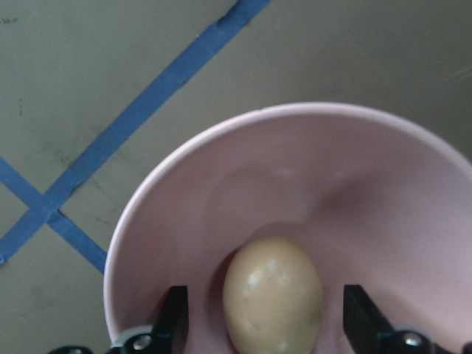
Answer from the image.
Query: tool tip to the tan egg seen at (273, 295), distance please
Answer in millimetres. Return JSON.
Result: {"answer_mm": 32}
